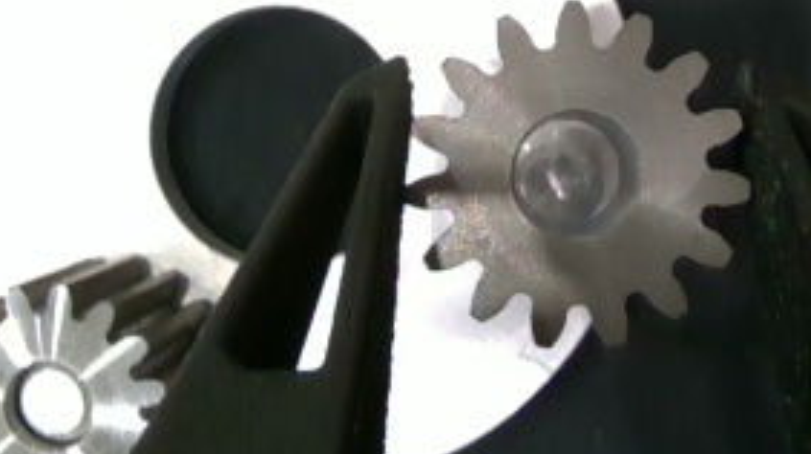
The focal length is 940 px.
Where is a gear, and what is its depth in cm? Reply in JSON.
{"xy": [579, 185], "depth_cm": 11.5}
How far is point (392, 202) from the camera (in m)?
0.097
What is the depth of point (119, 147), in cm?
17.9
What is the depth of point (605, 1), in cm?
17.0
